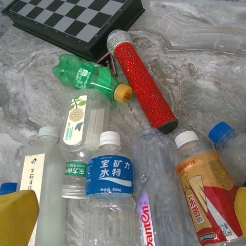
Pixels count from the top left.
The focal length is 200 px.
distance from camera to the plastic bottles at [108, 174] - 243 mm
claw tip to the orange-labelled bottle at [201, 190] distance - 147 mm
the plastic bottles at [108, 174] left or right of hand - left
